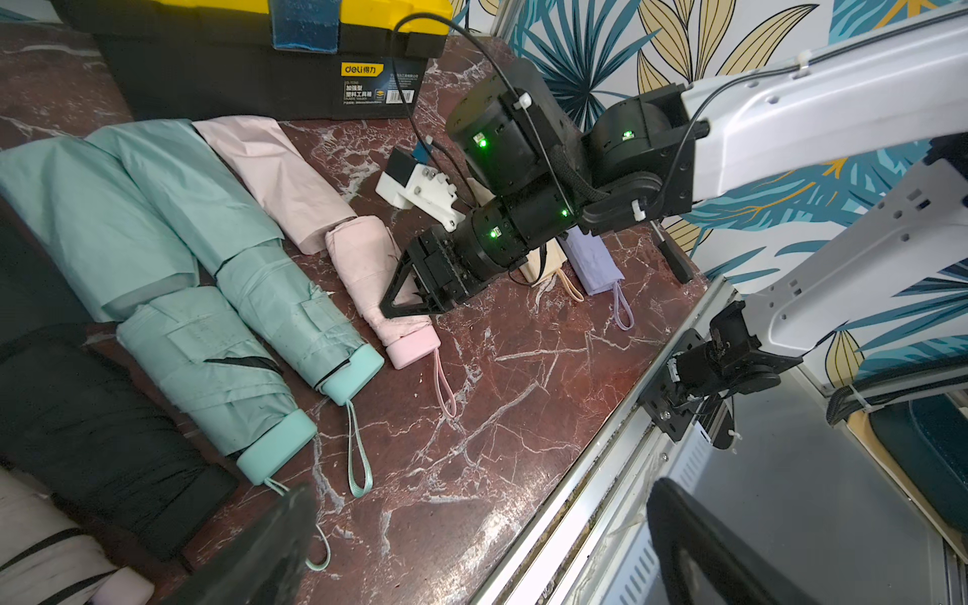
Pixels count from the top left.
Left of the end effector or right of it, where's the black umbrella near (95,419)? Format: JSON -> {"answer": "left"}
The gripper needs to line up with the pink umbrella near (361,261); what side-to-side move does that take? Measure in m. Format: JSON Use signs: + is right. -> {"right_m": -0.125}
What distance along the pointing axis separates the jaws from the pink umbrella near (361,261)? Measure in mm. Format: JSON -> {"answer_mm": 265}
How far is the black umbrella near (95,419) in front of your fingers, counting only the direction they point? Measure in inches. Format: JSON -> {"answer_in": 4.0}
